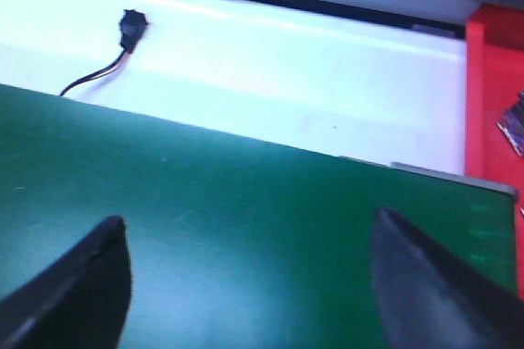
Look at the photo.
the red plastic tray distance from viewpoint	15.3 inches.
the black plug width (real)	0.8 inches.
distance from the red plastic tray near (505, 36) to the black plug near (132, 24)	12.7 inches.
